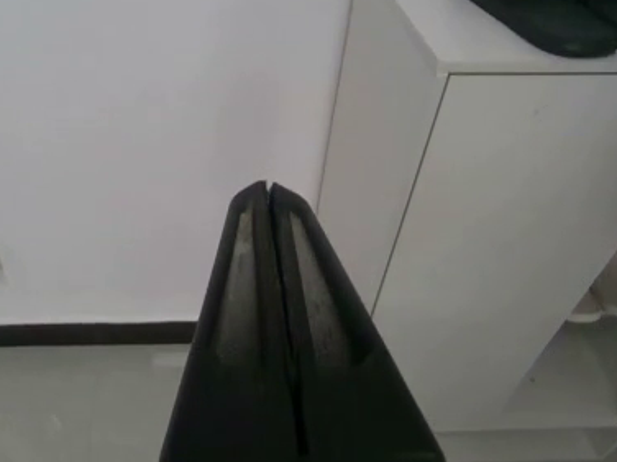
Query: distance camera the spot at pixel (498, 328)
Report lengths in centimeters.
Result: 68
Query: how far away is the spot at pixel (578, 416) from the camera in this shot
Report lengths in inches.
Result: 37
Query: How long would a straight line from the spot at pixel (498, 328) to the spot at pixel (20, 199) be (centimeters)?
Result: 67
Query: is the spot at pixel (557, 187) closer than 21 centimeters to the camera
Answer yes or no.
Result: no
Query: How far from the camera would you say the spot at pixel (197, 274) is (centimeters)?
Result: 90
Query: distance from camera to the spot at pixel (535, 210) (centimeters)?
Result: 54
